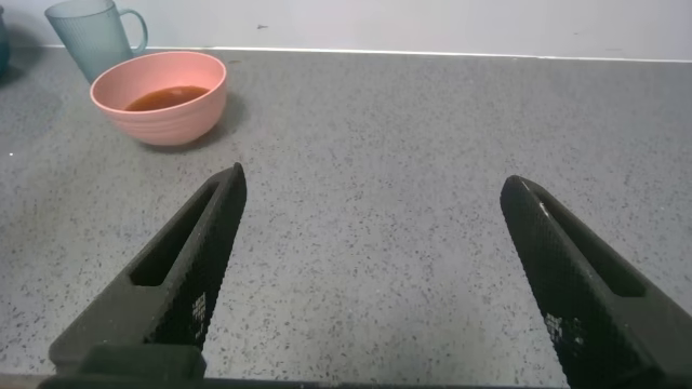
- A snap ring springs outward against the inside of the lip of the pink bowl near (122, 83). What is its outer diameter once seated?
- Approx. 5.4 inches.
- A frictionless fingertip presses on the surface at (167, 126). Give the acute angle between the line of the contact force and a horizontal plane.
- Approx. 19°.
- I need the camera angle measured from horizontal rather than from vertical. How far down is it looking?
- Approx. 44°.
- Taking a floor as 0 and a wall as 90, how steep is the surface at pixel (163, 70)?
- Approx. 72°.
